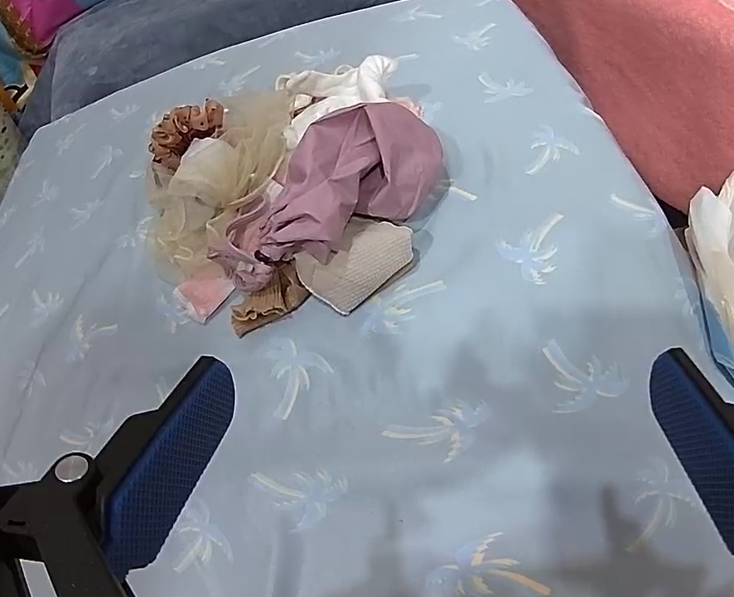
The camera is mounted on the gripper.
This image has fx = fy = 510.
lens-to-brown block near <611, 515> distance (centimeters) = not in the image
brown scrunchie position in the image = <186, 128>
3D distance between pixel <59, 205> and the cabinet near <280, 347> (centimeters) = not in view
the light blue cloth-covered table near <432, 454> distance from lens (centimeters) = 27
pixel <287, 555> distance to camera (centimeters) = 26
